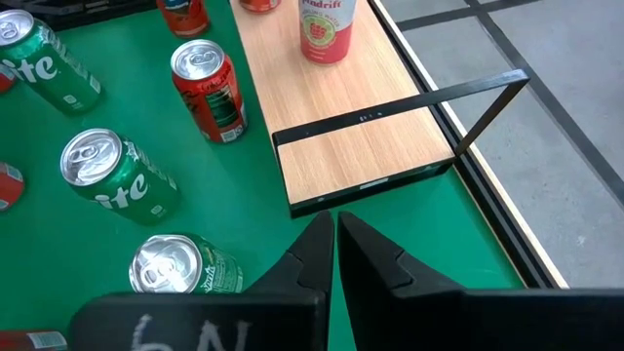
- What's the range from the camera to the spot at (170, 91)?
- About 0.456m.
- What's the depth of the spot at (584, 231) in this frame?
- About 1.177m.
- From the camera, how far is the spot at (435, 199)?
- About 0.383m.
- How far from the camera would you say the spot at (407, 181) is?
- About 0.386m.
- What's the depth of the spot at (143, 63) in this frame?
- About 0.478m.
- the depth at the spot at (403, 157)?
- About 0.357m.
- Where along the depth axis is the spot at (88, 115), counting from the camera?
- About 0.439m.
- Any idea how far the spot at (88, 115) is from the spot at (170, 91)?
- About 0.116m.
